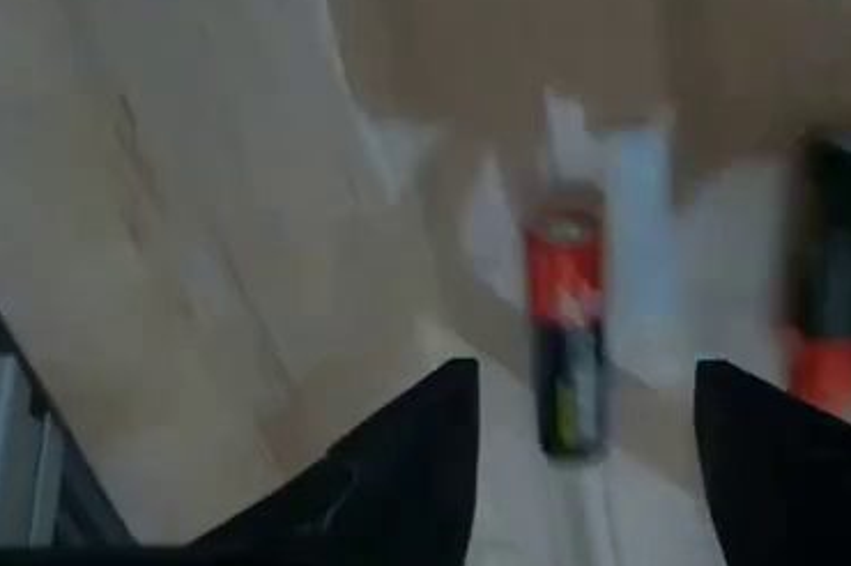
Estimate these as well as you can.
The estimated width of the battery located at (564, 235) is 1.2cm.
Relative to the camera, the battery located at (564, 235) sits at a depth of 12.4cm.
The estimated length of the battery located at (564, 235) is 4.6cm.
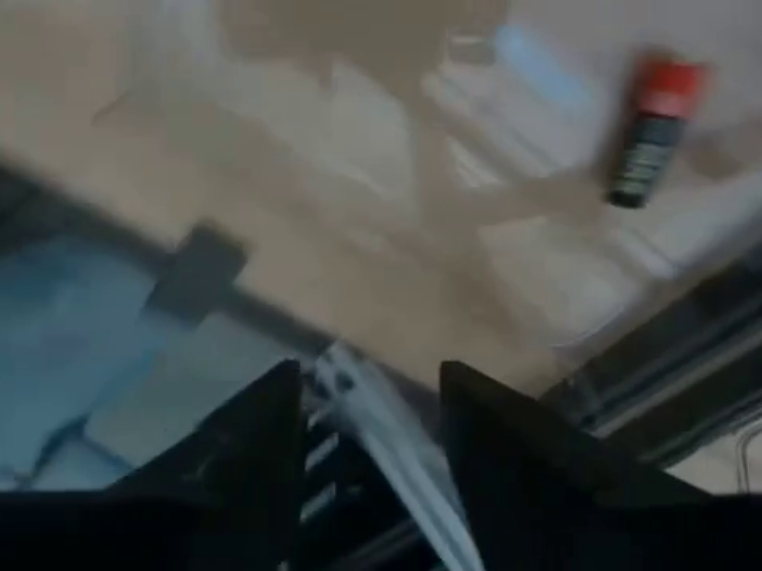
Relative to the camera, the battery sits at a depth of 16.2cm.
